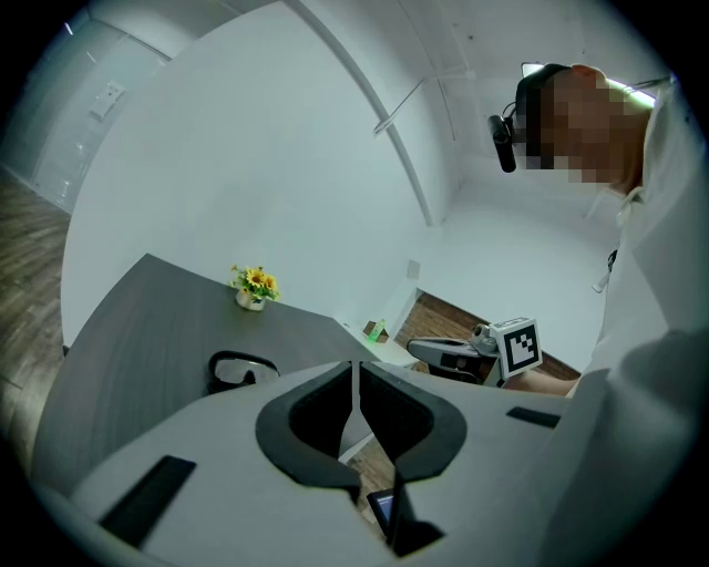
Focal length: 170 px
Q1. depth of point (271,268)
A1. 0.83 m

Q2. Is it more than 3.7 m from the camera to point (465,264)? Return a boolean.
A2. False

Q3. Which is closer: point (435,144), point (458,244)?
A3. Point (435,144)

